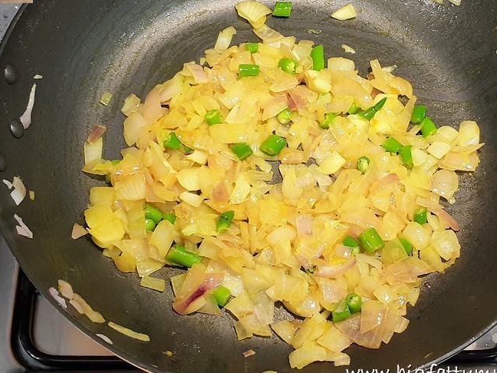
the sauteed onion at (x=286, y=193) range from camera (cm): 43.3
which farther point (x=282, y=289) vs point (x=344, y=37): point (x=344, y=37)
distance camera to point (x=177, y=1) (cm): 49.2
